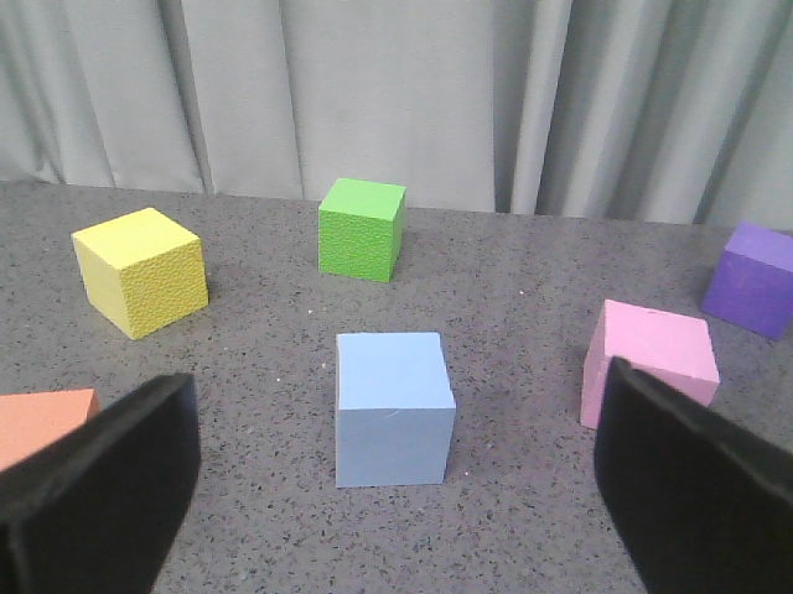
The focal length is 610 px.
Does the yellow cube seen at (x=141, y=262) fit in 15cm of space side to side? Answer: Yes
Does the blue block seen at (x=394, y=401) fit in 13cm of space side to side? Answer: Yes
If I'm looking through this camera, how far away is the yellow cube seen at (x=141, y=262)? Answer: About 39.9cm.
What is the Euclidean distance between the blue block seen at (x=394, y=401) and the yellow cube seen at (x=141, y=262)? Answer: Estimated: 20.2cm.
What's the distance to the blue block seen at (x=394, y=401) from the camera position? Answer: Depth: 30.7cm.
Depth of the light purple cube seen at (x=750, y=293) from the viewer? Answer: The camera is 46.8cm from the light purple cube seen at (x=750, y=293).
